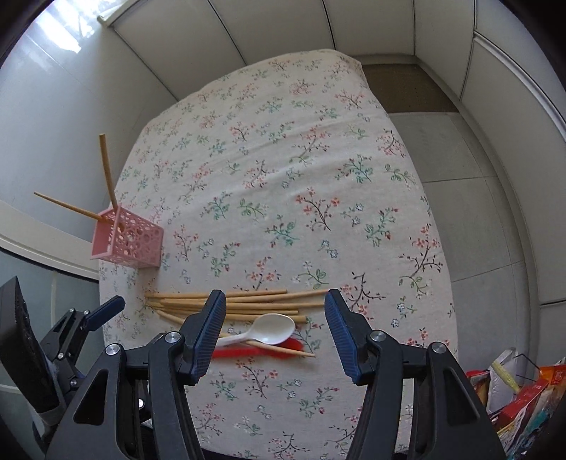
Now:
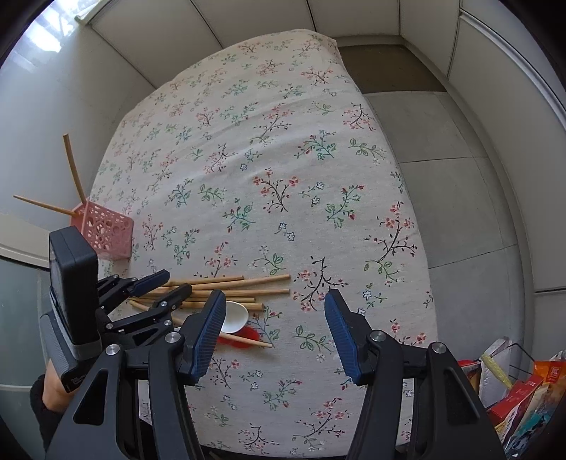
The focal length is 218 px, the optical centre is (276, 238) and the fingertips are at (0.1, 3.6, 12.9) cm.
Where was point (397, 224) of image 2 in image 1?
[426, 243]
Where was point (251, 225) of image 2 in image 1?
[295, 241]
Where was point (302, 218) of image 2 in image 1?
[343, 237]
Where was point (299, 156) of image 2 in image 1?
[339, 178]
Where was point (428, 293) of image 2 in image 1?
[451, 305]
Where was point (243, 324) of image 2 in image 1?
[288, 336]
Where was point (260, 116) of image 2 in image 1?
[298, 136]
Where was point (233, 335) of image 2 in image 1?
[274, 346]
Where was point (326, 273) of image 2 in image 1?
[366, 287]
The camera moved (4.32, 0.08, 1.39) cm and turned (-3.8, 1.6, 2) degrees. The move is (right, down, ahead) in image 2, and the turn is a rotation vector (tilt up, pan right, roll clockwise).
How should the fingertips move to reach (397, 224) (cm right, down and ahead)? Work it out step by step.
In image 1: (426, 243)
Lens distortion: too large to triangulate
Depth ≈ 19.6 cm
Right of the camera ≈ 12.2 cm
Down from the camera ≈ -1.5 cm
Offset = (right, down, depth) − fingertips = (12.2, -1.5, 19.6) − (0.1, 3.6, 12.9) = (12.1, -5.1, 6.7) cm
Would the fingertips close on that exact spot? no
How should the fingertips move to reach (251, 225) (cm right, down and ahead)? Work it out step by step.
In image 1: (295, 241)
Lens distortion: small
With the camera's turn undone = (295, 241) rotated by (3.8, -1.6, -2) degrees = (289, 226)
Shift in x = 289 − 251 = 38 px
Pixels from centre = 289 − 276 = 13 px
Depth = (focal length × move right − pixels from centre × move ahead) / shift = (218 × 4.32 − 13 × 1.39) / 38 = (941.76 − 18.07) / 38 = 923.69 / 38 = 24.3 cm
Right of the camera ≈ -2.8 cm
Down from the camera ≈ -1.6 cm
Offset = (right, down, depth) − fingertips = (-2.8, -1.6, 24.3) − (0.1, 3.6, 12.9) = (-2.9, -5.2, 11.4) cm
Would the fingertips close on that exact spot? no
